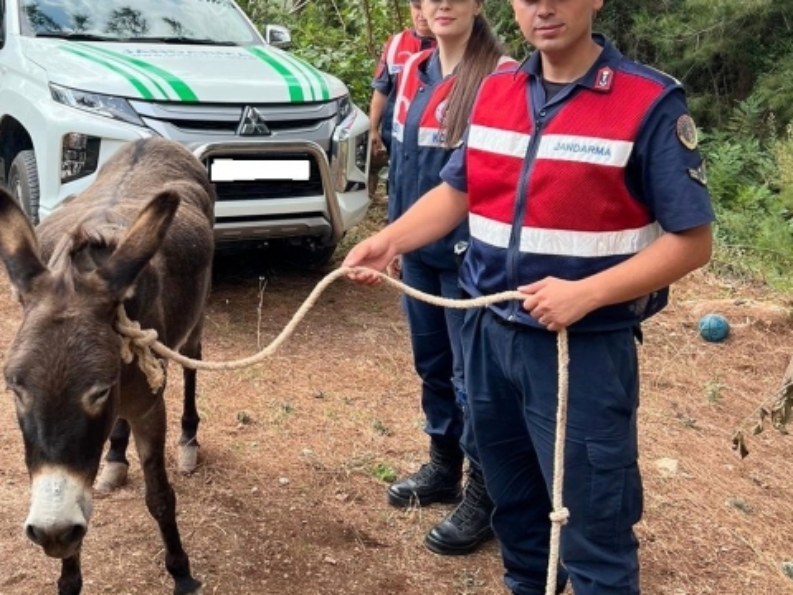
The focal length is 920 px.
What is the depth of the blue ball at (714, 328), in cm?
605.9
